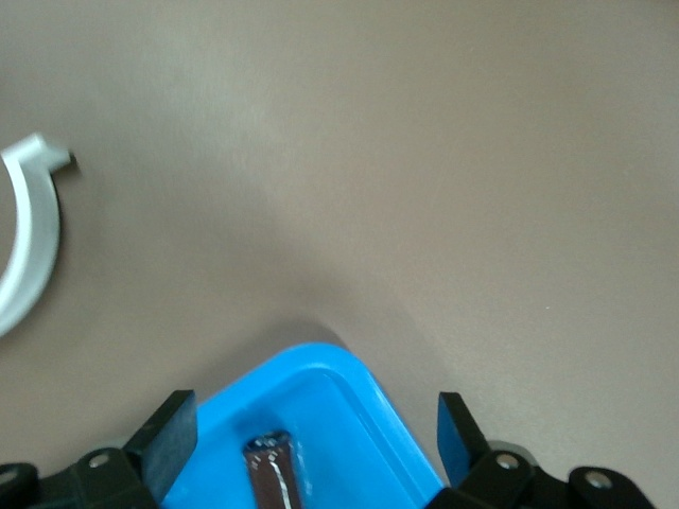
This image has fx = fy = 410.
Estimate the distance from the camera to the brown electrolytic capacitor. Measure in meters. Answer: Approximately 0.229 metres
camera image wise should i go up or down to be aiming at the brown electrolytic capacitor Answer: Down
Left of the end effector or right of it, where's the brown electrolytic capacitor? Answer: Left
